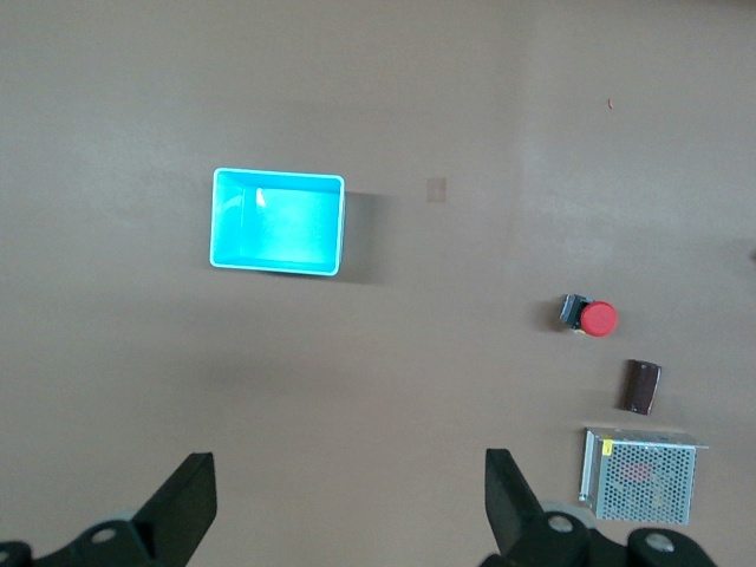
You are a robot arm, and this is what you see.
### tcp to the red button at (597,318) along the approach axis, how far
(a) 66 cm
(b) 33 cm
b

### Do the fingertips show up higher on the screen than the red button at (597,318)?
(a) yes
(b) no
b

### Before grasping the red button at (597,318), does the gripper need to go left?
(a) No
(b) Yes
a

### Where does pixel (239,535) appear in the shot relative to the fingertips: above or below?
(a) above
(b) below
b

